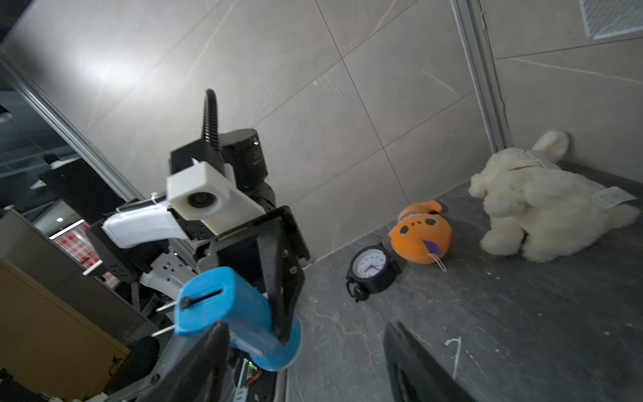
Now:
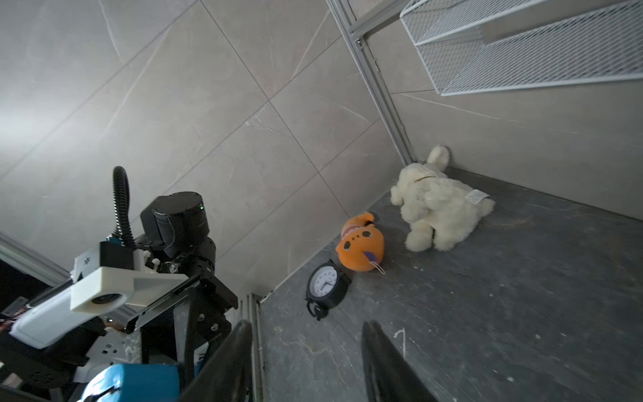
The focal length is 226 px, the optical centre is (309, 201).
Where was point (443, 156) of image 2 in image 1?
[559, 144]
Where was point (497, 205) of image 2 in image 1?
[641, 217]
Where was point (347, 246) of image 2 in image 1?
[403, 231]
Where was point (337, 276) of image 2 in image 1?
[385, 262]
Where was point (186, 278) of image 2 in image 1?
moved
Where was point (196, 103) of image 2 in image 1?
[268, 56]
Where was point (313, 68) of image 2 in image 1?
[399, 23]
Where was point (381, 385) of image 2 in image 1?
on the gripper
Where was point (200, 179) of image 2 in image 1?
[262, 136]
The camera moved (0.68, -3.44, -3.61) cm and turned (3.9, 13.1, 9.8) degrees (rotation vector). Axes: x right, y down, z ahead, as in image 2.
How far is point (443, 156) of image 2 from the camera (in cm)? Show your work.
Match in image 1: (559, 144)
Lens distortion: small
Corrected for the turn = (559, 144) rotated by (-3.9, -13.1, -9.8) degrees = (454, 139)
Disparity in y = 139 − 156 = -17 px
Pixels from centre = 139 − 201 = -62 px
Depth = (focal length × move down − pixels from centre × move ahead) ÷ disparity = (226 × (-3.44) − (-62) × (-3.61)) ÷ (-17) = (-777.44 − 223.82) ÷ (-17) = -1001.26 ÷ (-17) = 58.9 cm
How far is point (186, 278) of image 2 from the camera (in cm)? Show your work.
Match in image 1: it moved, so can't triangulate
Estimated depth ≈ 25.2 cm
